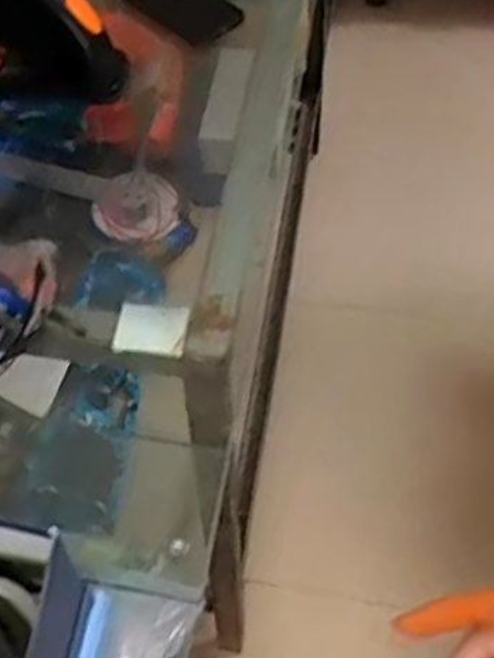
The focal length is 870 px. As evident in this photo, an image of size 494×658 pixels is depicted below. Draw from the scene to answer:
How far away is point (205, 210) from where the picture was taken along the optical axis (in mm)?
2023

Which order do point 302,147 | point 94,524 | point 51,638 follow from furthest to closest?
point 302,147, point 94,524, point 51,638

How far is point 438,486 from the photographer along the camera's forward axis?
2055mm

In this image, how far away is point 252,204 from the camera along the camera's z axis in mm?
1955

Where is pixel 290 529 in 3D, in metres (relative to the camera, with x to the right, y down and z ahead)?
(0.100, 0.471, 2.121)

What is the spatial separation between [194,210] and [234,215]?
11.2 cm

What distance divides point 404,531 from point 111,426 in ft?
2.606

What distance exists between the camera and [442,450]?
2002mm

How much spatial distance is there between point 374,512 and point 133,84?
1159 millimetres

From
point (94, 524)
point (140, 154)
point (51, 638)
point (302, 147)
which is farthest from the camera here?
point (302, 147)

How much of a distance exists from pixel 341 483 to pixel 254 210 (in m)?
0.673

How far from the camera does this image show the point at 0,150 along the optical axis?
37.29 inches

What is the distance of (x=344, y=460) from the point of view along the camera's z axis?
6.800ft

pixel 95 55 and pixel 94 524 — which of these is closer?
pixel 95 55

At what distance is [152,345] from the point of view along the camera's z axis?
76.0cm

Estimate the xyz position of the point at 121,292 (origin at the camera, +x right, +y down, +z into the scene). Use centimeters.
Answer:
(-27.9, -8.1, 190.9)

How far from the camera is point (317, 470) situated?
208.6 centimetres

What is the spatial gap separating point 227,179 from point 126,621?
4.814 feet

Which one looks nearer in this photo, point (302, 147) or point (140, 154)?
point (140, 154)

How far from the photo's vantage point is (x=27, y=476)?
150.6 centimetres

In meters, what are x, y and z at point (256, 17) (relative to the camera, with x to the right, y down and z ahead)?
(0.015, -0.452, 1.239)

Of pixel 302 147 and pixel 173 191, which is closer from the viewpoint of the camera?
pixel 173 191

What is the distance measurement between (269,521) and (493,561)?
0.511 m
